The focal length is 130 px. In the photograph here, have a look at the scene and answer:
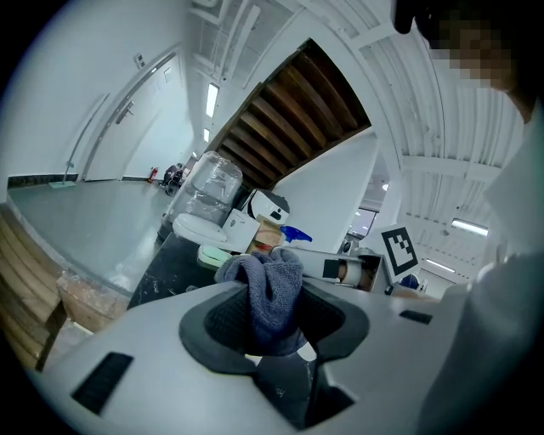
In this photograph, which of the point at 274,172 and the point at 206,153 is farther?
the point at 274,172

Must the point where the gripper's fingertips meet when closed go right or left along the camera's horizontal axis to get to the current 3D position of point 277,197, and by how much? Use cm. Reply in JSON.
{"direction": "right", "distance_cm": 7.1}

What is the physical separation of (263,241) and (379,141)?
1.92 m

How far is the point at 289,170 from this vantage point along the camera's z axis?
218.3cm

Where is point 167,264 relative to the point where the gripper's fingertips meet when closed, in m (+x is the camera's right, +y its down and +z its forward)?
(-0.235, 0.053, 0.114)

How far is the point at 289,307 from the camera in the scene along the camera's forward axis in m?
0.08

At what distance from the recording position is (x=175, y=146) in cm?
298.7

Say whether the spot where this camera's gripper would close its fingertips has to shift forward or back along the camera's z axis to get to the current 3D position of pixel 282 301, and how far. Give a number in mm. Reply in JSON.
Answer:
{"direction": "back", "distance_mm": 32}

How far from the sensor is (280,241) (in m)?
1.40

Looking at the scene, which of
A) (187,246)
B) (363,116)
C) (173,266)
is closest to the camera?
(173,266)

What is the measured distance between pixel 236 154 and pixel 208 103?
5.012ft

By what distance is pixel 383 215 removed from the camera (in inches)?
60.10

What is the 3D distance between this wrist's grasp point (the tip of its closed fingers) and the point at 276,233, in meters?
1.26

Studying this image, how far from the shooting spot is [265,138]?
1713 mm

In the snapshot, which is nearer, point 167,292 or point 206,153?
point 167,292

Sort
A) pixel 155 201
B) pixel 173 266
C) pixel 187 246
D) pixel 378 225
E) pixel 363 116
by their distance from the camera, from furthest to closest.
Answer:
pixel 155 201
pixel 378 225
pixel 363 116
pixel 187 246
pixel 173 266

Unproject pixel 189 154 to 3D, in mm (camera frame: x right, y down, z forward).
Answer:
(-3013, -2309, 4012)

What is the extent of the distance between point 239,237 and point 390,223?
6.457ft

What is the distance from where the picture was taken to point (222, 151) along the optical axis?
2.04 meters

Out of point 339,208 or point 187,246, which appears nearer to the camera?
point 187,246

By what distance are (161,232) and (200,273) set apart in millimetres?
1196

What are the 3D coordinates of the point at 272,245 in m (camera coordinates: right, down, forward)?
(0.012, 0.309, 1.343)

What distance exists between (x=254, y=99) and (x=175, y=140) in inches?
114.86

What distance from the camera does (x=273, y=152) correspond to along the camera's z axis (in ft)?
6.56

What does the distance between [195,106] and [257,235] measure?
3.80 meters

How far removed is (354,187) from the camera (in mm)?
1260

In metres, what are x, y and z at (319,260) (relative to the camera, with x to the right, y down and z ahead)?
(0.053, 0.049, 0.132)
